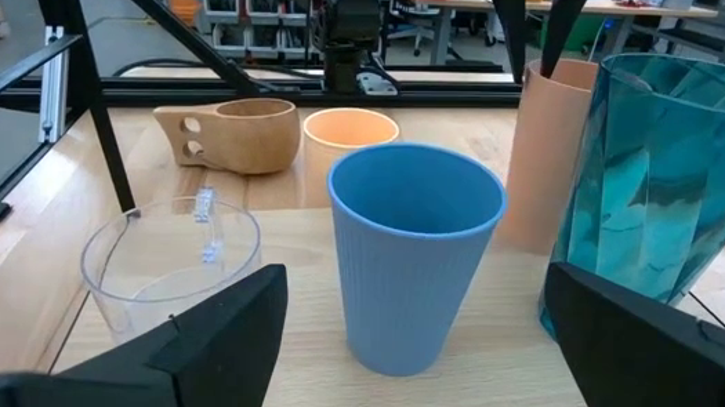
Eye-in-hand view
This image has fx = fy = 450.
Input: Estimate the vertical offset, in the tool frame, from the end-effector axis to the teal tumbler seen at (696, 138). A rough figure will do.
Output: Up 2 centimetres.
Input: How far must you still advance to be level with the tan mug seen at (236, 135)? A rough figure will do.
Output: 36 centimetres.
Input: The teal tumbler seen at (696, 138): left or right of the hand?
Output: Right.
Input: For alignment with the tan mug seen at (236, 135), what lateral step should the arm take? A rough figure will do.
Output: Left 15 centimetres.
Input: how far is the teal tumbler seen at (696, 138) in front of gripper along the direction its pointing
A rough figure will do.
Output: 8 centimetres.
